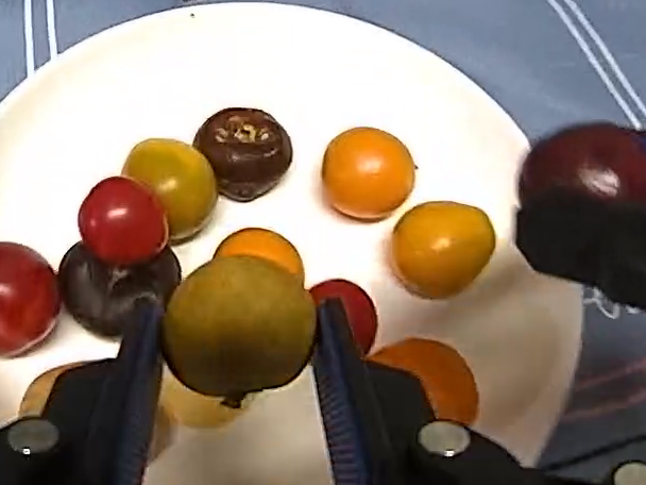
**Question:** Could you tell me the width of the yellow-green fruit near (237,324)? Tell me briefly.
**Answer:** About 2.7 centimeters.

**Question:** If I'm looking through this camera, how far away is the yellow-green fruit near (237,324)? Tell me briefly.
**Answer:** The yellow-green fruit near (237,324) sits about 10.9 centimeters away.

